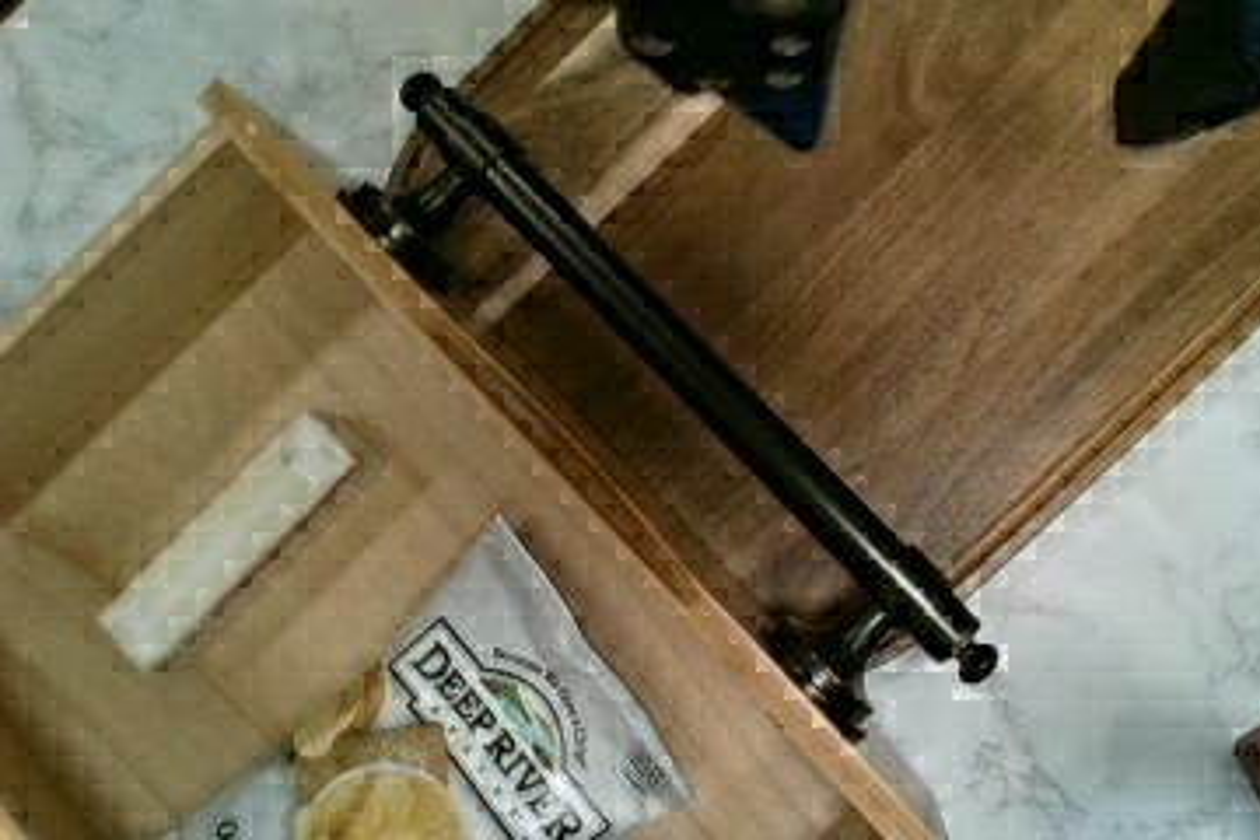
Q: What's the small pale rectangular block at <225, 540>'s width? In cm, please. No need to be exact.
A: Approx. 3 cm
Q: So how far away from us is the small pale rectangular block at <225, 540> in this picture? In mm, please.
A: Approx. 417 mm
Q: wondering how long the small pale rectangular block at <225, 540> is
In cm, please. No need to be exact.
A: Approx. 12 cm
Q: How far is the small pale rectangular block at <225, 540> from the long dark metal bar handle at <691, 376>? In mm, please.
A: Approx. 194 mm
